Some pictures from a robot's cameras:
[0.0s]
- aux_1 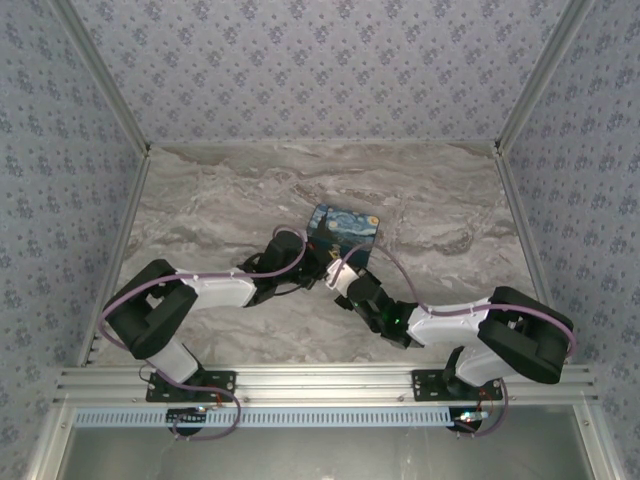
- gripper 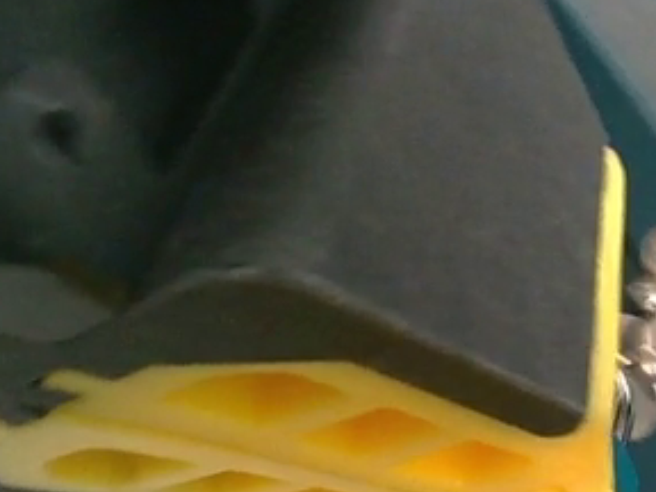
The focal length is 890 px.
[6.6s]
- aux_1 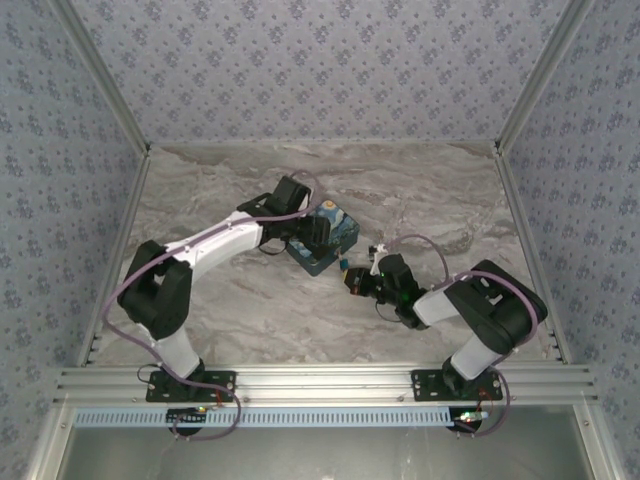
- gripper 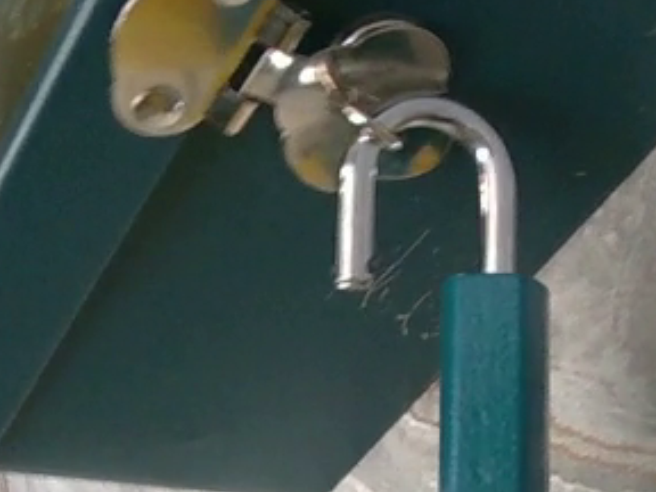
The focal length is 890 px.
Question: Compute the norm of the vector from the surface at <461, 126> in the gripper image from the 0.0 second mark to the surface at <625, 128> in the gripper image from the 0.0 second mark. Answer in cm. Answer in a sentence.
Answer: As the crow flies, the surface at <461, 126> in the gripper image from the 0.0 second mark to the surface at <625, 128> in the gripper image from the 0.0 second mark is 7.5 cm.

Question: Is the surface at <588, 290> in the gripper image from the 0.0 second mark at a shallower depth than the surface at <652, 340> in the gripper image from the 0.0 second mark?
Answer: yes

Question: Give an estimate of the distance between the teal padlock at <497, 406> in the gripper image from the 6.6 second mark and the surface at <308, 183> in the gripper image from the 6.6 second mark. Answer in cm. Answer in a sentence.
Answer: In the real scene, the teal padlock at <497, 406> in the gripper image from the 6.6 second mark and the surface at <308, 183> in the gripper image from the 6.6 second mark are separated by 3.6 cm, point to point.

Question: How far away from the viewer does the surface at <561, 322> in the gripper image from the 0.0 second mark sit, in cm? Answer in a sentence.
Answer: The surface at <561, 322> in the gripper image from the 0.0 second mark has a depth from the camera of 6.8 cm.

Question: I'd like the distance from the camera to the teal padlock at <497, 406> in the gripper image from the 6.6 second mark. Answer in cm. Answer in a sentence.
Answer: The teal padlock at <497, 406> in the gripper image from the 6.6 second mark lies at roughly 8.4 cm from the camera.

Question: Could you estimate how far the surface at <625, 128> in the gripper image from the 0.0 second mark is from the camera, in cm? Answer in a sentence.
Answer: The z-distance from the camera to the surface at <625, 128> in the gripper image from the 0.0 second mark is 13.1 cm.

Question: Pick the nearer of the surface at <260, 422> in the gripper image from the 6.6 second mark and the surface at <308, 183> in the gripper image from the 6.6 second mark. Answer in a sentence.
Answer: Looking at the surface at <260, 422> in the gripper image from the 6.6 second mark and the surface at <308, 183> in the gripper image from the 6.6 second mark, the camera sits closer to the surface at <308, 183> in the gripper image from the 6.6 second mark.

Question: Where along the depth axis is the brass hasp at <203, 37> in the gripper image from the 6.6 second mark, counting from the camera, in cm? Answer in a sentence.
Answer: The distance between the lens and the brass hasp at <203, 37> in the gripper image from the 6.6 second mark is 9.1 cm.

